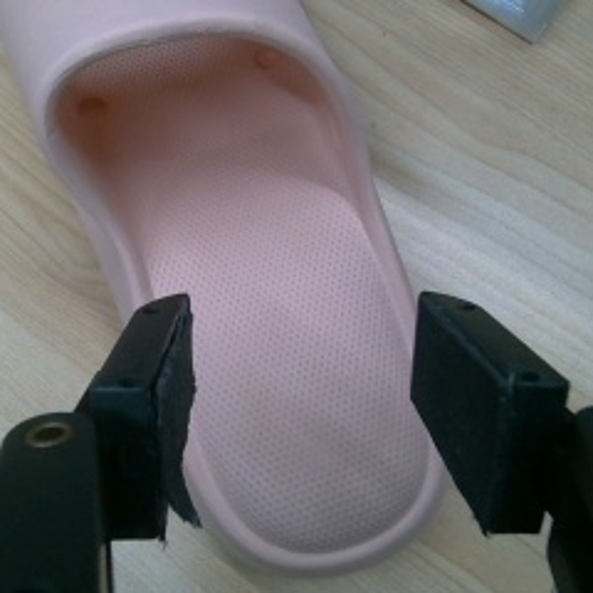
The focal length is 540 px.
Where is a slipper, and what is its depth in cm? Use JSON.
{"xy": [186, 92], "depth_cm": 19.4}
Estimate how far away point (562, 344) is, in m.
0.189
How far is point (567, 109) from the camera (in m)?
0.208
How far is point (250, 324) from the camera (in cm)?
16.1
